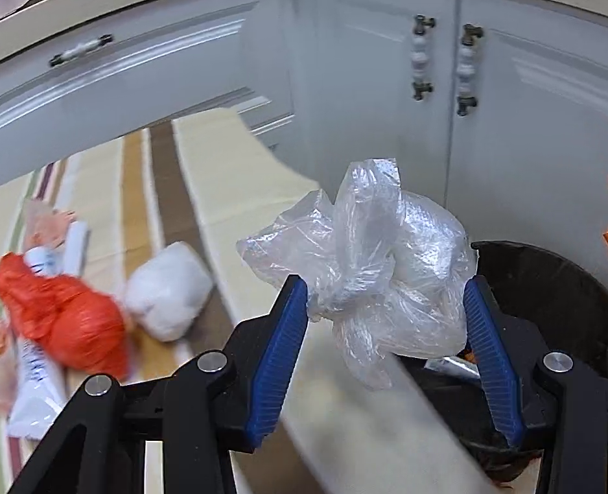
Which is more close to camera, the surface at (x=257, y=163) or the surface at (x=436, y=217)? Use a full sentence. In the depth comparison of the surface at (x=257, y=163) and the surface at (x=436, y=217), the closer one is the surface at (x=436, y=217).
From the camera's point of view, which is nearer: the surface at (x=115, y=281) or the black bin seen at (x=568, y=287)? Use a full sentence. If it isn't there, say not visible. Weighing the surface at (x=115, y=281) against the black bin seen at (x=568, y=287) for camera distance, the nearer is the surface at (x=115, y=281).
